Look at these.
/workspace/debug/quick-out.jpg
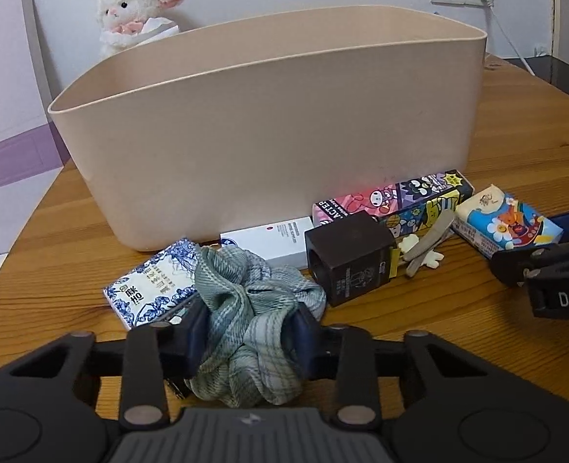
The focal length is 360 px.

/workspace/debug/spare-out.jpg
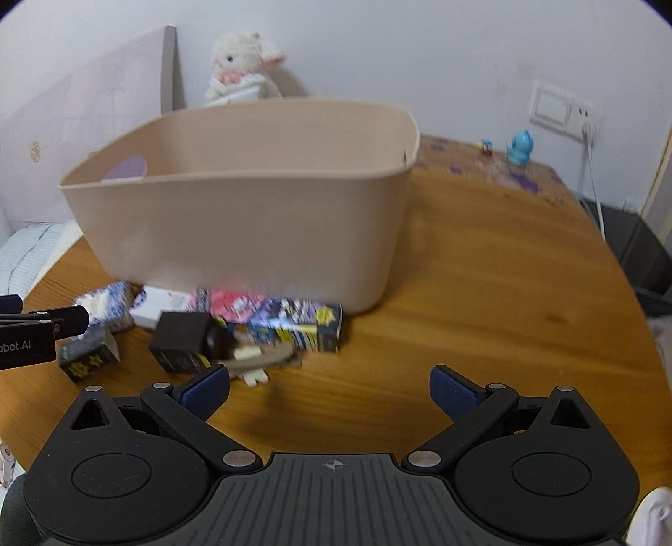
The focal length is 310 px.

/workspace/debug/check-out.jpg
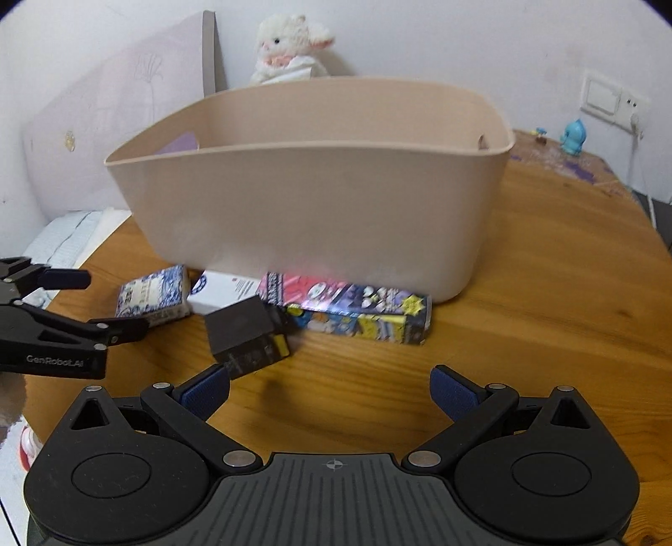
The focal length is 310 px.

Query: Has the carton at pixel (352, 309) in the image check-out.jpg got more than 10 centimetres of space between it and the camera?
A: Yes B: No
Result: A
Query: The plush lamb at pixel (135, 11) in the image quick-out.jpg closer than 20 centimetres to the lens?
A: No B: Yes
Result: A
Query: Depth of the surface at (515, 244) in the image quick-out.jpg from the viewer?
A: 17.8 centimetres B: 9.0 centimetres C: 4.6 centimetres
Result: A
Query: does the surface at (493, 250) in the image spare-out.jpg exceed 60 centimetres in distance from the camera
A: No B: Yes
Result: A
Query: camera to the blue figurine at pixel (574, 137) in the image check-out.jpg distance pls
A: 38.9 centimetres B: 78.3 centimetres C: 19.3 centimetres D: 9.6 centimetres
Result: A
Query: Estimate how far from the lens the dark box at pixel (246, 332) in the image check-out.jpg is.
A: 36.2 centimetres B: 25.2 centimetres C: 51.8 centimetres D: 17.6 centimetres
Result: D
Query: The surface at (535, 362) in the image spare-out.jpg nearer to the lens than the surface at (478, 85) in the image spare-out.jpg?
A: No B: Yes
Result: B
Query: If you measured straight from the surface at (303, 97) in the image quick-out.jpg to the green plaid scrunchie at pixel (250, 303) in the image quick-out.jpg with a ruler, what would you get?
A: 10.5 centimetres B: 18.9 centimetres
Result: A
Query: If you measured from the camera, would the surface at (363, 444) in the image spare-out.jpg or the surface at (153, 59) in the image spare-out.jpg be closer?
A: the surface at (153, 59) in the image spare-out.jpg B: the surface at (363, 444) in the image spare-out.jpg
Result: B
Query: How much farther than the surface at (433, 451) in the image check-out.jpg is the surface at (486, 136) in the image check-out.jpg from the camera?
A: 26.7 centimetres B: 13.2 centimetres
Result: B
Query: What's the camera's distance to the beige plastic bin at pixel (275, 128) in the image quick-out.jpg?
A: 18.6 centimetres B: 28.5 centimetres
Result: A
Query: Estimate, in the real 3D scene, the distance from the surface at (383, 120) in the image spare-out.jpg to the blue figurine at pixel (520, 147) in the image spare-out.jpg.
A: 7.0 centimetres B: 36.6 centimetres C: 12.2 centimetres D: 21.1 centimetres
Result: B
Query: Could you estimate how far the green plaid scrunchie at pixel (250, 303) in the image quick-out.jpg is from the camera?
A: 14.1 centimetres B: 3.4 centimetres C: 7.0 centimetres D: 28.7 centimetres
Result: A
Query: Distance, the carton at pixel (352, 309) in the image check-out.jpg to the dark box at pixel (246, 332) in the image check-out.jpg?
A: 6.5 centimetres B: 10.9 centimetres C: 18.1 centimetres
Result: A
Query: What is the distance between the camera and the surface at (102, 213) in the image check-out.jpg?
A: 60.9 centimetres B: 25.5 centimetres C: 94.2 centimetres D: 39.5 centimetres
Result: C
